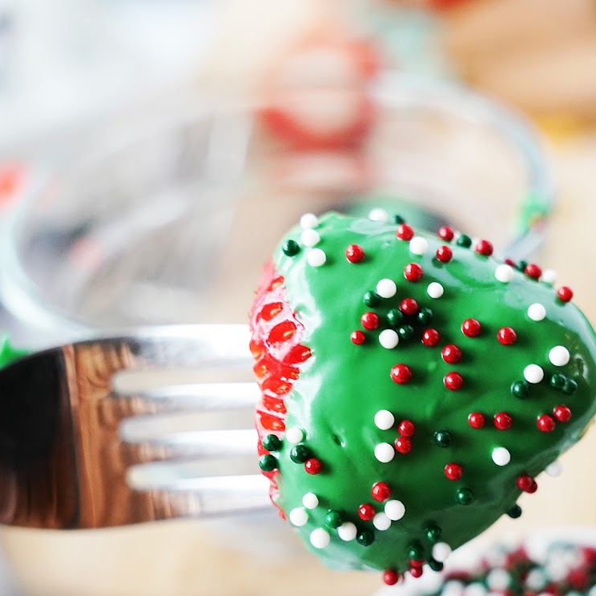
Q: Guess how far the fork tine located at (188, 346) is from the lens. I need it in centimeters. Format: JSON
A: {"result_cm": 25.4}
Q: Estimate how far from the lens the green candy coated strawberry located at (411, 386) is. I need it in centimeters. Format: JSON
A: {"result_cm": 23.3}
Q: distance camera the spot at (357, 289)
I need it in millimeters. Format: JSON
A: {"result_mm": 235}
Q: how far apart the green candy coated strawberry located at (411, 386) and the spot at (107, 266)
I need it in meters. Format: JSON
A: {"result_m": 0.145}
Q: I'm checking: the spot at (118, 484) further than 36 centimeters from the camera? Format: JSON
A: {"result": false}
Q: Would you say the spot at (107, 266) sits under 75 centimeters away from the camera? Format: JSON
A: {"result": true}
